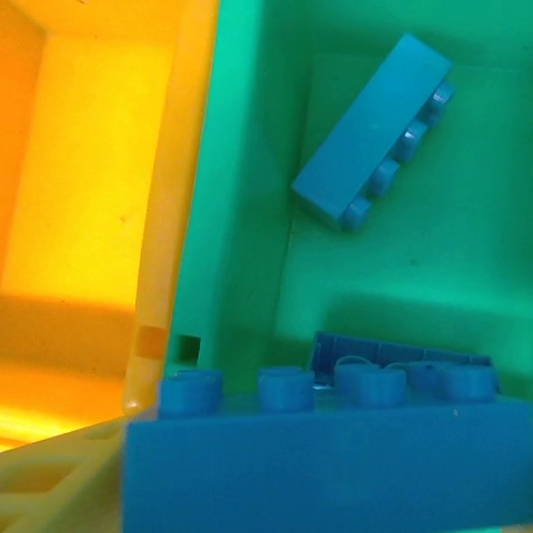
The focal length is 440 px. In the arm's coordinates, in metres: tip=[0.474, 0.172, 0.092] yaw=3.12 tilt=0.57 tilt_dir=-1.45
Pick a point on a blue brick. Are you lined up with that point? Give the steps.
Blue brick: pixel (402, 100)
Going straight down, the gripper lands at: (323, 432)
Gap right in the picture ≈ 0.023 m
Gap up in the picture ≈ 0.095 m
Picture right, in the arm's axes = (cos(yaw), sin(yaw)) = (cos(3.12), sin(3.12)) = (-1.000, 0.022)
Picture up, in the arm's axes = (-sin(yaw), cos(yaw)) = (-0.022, -1.000)
Move = gap right × picture right + gap up × picture up = 0.023 × (-1.000, 0.022) + 0.095 × (-0.022, -1.000) = (-0.025, -0.094) m
New position = tip + move = (0.474, 0.172) + (-0.025, -0.094) = (0.449, 0.078) m
Distance to move = √((-0.025)² + (-0.094)²) = 0.097 m
Lined up (within 0.02 m)? 0.097 ≥ 0.02, so no
